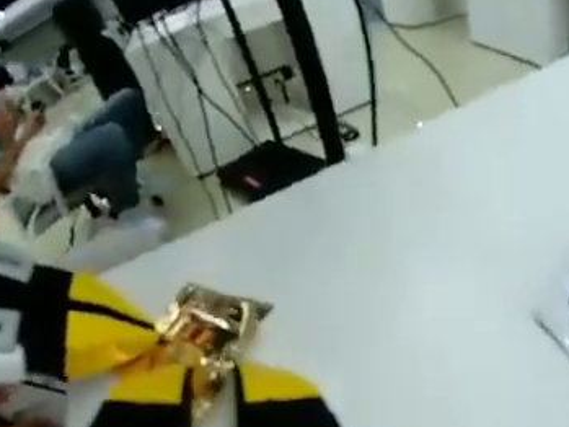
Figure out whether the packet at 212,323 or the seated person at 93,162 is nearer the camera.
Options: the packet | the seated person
the packet
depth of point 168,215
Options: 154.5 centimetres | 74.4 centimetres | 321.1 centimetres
154.5 centimetres
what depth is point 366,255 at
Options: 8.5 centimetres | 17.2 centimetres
17.2 centimetres
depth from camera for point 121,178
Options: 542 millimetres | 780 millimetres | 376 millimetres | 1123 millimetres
1123 millimetres
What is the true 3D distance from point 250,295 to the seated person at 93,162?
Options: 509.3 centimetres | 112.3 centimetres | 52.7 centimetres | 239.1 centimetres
112.3 centimetres
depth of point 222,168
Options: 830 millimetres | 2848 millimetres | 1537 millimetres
1537 millimetres
